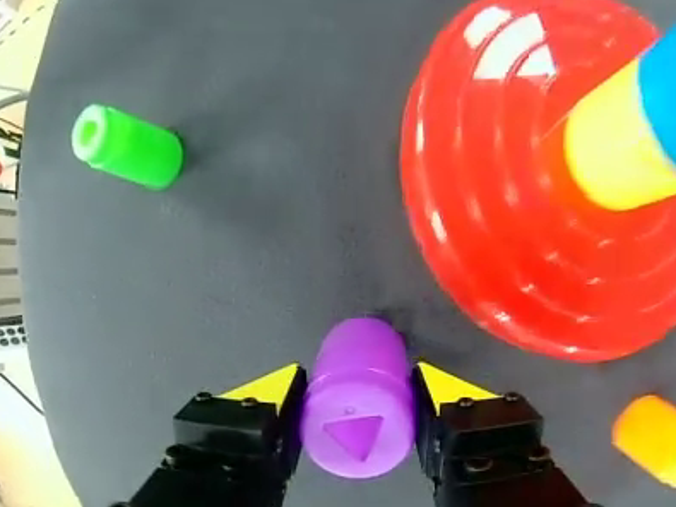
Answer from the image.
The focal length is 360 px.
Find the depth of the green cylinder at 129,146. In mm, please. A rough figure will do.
About 129 millimetres
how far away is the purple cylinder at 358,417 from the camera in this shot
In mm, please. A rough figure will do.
About 82 millimetres
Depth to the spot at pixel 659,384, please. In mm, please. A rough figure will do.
About 121 millimetres
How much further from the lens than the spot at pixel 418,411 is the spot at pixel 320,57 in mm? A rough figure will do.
About 59 millimetres
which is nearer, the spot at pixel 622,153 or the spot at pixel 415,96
The spot at pixel 622,153
